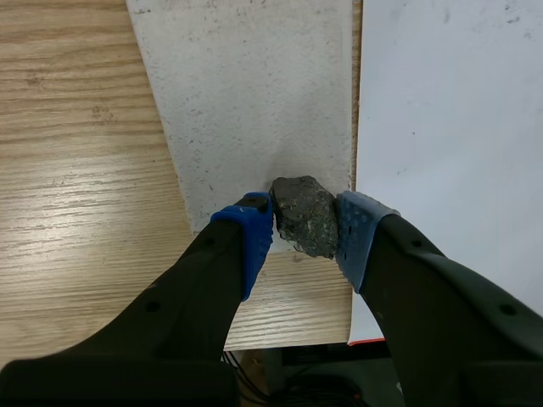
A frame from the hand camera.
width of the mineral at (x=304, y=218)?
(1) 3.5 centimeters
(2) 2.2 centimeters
(2)
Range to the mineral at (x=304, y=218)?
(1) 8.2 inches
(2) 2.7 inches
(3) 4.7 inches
(3)
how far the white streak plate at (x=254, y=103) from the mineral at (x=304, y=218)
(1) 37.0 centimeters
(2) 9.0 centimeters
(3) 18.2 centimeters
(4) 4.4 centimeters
(4)
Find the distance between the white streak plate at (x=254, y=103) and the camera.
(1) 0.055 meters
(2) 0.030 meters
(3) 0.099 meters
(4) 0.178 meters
(3)
